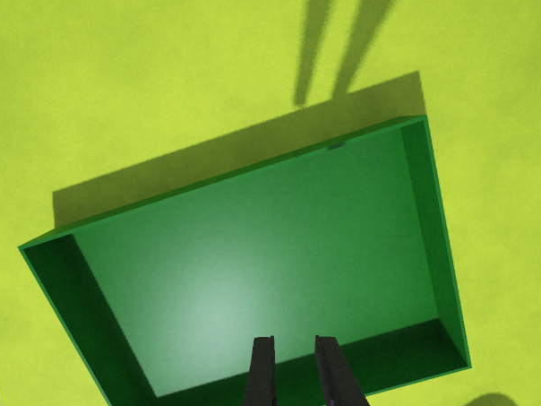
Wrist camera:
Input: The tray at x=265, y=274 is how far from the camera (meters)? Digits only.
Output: 0.222
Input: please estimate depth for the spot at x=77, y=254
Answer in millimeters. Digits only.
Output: 214
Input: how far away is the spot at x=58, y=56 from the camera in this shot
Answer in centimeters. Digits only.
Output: 18.3
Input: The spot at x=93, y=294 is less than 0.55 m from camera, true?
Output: Yes
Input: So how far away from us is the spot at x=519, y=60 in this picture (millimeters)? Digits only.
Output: 192
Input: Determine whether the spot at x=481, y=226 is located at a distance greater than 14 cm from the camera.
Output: Yes
